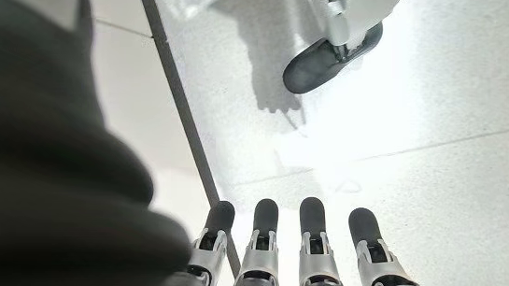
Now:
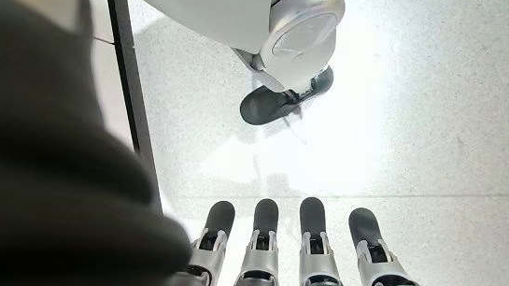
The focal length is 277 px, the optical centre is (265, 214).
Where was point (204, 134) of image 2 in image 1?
[249, 115]
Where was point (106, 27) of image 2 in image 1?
[142, 22]
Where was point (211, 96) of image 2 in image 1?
[251, 74]
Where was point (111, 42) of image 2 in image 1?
[150, 37]
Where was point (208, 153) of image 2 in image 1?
[256, 134]
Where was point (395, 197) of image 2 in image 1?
[467, 140]
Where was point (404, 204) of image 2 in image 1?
[479, 145]
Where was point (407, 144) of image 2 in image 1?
[474, 77]
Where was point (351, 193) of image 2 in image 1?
[413, 146]
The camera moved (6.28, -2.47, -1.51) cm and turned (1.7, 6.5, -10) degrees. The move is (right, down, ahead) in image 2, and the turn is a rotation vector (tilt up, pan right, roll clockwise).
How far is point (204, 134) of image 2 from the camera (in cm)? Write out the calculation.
In image 1: (249, 115)
Lens distortion: small
Without the rotation = (249, 115) rotated by (-1.7, -6.5, 10) degrees = (234, 119)
Shift in x = 234 - 204 = 30 px
Pixels from centre = 234 - 265 = -31 px
Depth = (focal length * move right - pixels from centre * move ahead) / shift = (277 * 6.28 - (-31) * (-1.51)) / 30 = (1739.56 - 46.81) / 30 = 1692.75 / 30 = 56.4 cm
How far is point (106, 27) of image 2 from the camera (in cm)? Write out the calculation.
In image 1: (142, 22)
Lens distortion: small
Without the rotation = (142, 22) rotated by (-1.7, -6.5, 10) degrees = (142, 3)
Shift in x = 142 - 106 = 36 px
Pixels from centre = 142 - 265 = -123 px
Depth = (focal length * move right - pixels from centre * move ahead) / shift = (277 * 6.28 - (-123) * (-1.51)) / 36 = (1739.56 - 185.73) / 36 = 1553.83 / 36 = 43.2 cm
